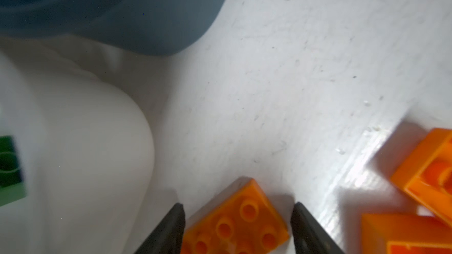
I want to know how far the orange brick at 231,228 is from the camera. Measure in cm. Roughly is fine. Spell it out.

Nine centimetres

